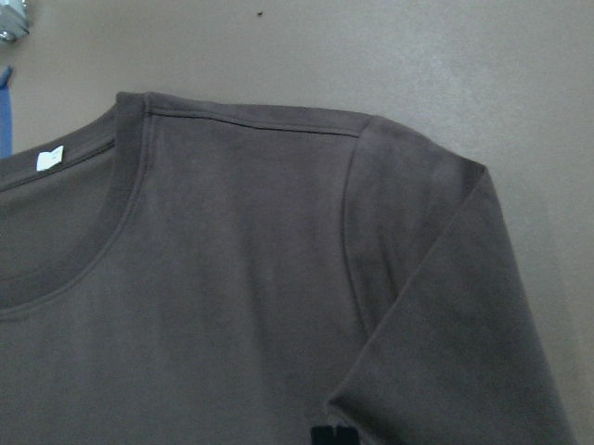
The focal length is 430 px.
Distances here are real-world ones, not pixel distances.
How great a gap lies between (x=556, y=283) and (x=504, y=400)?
2.23 inches

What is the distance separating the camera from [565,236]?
0.626ft

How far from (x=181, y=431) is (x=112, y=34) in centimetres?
24.6

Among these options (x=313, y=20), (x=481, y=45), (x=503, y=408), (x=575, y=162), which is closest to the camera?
(x=503, y=408)

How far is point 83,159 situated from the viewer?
260 mm

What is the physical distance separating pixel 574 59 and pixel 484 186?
0.268 feet

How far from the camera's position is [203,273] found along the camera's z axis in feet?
0.73

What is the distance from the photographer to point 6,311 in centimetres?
24.6

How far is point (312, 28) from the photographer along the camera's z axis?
0.25 metres

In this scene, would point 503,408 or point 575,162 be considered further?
point 575,162

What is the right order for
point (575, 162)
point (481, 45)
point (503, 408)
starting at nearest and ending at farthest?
point (503, 408), point (575, 162), point (481, 45)

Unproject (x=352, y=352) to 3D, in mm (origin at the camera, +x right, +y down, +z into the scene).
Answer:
(25, 60, 196)

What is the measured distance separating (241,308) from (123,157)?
115 millimetres

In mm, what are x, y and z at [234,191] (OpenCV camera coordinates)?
(-34, -16, 232)

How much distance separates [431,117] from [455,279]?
0.09 metres

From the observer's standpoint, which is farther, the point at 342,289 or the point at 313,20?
the point at 313,20

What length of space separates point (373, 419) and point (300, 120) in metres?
0.15

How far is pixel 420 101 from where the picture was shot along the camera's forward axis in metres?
0.22

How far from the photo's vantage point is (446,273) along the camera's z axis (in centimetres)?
18.8

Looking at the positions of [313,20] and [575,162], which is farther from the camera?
[313,20]

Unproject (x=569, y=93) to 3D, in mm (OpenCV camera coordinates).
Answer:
(130, -62, 205)

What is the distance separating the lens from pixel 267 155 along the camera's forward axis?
232 mm

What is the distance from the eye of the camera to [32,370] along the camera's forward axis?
234 millimetres
